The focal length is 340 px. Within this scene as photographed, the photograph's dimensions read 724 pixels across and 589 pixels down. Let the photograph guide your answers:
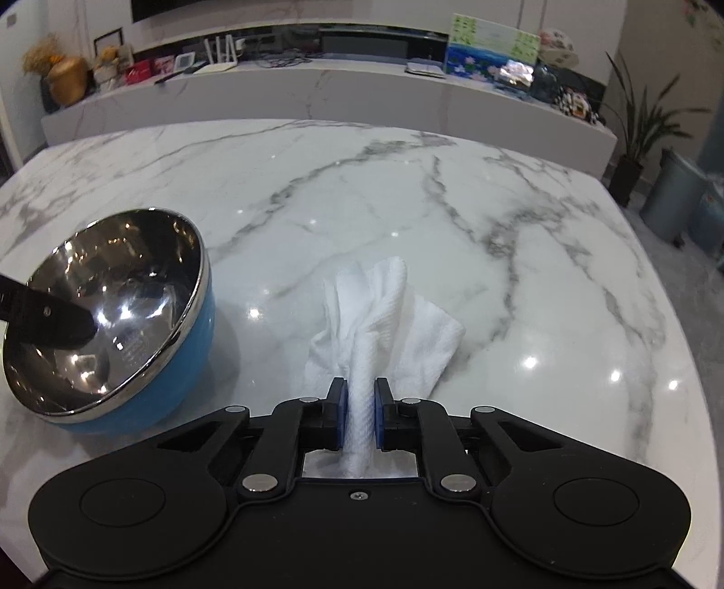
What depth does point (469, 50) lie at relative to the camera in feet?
3.546

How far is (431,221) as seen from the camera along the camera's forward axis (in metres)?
0.282

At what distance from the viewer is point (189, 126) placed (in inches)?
17.05

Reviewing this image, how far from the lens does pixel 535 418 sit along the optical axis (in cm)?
17.2

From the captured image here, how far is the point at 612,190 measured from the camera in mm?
1203

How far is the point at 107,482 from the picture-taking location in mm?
45

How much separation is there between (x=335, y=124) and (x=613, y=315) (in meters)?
0.406

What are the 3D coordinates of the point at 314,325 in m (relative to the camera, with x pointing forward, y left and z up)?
(0.208, 0.028, -0.012)

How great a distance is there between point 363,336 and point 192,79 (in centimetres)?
162.2

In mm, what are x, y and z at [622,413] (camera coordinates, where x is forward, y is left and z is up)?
(171, -179, -73)

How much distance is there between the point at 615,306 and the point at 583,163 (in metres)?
1.306

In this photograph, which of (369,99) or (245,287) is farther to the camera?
(369,99)

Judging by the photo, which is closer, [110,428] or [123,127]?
[110,428]

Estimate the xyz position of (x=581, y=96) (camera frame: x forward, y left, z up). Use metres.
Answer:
(1.021, -0.958, 0.905)

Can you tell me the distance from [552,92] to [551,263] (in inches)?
52.63

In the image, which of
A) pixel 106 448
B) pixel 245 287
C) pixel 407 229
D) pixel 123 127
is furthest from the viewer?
pixel 123 127

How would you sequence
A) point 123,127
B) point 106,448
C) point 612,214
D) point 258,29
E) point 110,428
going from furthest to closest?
point 123,127 → point 258,29 → point 612,214 → point 106,448 → point 110,428

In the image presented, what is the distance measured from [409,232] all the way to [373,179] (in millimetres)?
89

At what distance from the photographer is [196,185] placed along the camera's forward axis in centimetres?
31.2

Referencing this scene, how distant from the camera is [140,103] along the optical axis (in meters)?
1.219

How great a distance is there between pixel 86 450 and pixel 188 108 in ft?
5.353

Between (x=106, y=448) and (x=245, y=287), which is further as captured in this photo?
(x=245, y=287)

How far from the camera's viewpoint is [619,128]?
1.095 m
